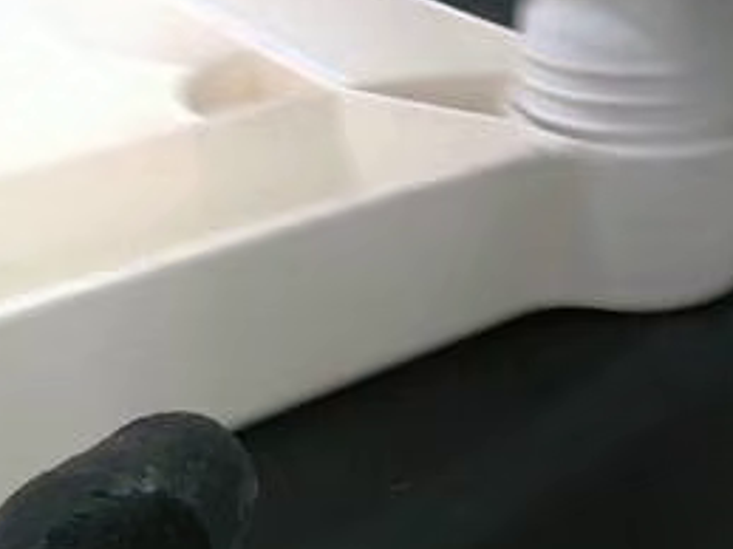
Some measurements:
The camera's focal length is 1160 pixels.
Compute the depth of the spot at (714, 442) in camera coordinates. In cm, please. 23.4
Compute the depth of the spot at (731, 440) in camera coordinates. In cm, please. 23.6
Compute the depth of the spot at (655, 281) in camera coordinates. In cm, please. 25.3
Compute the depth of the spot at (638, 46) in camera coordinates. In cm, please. 22.6
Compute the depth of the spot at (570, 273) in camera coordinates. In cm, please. 25.5
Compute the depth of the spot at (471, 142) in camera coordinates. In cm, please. 25.0
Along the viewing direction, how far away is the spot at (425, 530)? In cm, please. 20.9
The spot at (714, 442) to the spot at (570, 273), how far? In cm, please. 4.9
